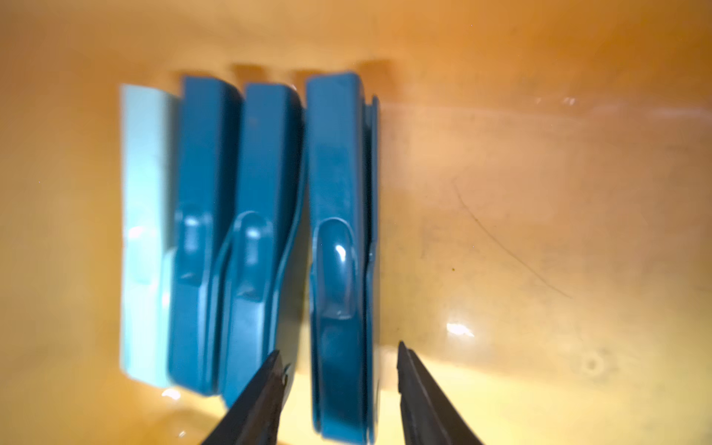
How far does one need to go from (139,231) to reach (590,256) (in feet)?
0.67

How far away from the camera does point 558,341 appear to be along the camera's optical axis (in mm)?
116

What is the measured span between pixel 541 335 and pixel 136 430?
0.757ft

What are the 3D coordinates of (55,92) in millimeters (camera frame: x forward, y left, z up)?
(102, 119, 49)

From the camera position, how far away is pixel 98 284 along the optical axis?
12.7 centimetres

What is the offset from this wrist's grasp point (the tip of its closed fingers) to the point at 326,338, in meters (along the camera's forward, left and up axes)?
(0.003, 0.013, 0.009)

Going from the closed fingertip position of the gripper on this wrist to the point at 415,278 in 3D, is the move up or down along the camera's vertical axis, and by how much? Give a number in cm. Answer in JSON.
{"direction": "up", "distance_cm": 2.5}

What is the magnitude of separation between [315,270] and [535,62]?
0.11 m

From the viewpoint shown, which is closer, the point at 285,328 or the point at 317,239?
the point at 317,239

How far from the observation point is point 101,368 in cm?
13.3

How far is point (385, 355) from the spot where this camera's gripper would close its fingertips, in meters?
0.04

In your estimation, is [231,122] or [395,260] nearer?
[231,122]

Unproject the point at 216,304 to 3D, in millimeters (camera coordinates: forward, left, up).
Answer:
(113, 59, -35)

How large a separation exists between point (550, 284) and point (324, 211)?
10.8cm

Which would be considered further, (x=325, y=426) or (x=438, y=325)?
(x=438, y=325)

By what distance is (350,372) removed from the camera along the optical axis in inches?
3.82

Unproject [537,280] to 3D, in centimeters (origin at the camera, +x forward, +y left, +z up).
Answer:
(11.5, -8.8, -2.5)

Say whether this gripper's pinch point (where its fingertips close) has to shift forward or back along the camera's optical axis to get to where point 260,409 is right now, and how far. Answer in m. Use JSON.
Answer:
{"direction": "back", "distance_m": 0.021}

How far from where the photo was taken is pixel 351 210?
0.09 metres

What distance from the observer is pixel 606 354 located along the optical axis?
112 mm

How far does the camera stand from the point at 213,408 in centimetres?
16.1

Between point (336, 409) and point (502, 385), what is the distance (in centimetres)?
8.4

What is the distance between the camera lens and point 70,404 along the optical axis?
12.3 cm

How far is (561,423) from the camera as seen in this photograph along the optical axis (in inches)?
4.70

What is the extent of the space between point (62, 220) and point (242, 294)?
0.09 m
